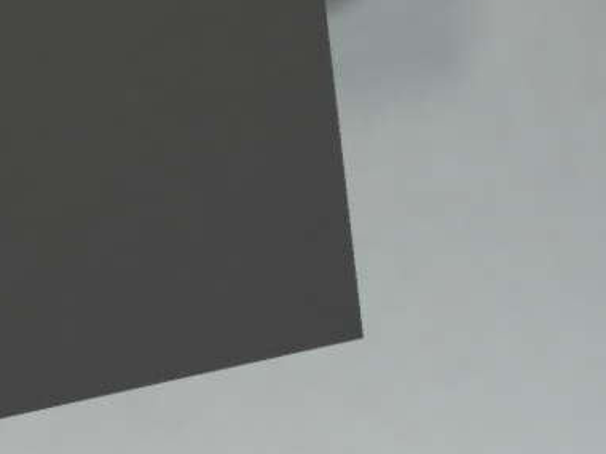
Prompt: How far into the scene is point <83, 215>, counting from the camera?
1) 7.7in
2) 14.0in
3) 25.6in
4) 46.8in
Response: 2)

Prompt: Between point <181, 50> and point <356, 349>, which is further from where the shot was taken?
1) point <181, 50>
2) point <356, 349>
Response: 2)

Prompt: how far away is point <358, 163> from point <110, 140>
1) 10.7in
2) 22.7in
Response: 1)

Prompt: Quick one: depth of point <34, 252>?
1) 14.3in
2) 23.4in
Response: 1)

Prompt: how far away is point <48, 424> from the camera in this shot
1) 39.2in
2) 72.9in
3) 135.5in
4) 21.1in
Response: 4)

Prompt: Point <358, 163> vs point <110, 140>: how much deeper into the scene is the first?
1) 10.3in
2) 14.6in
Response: 1)

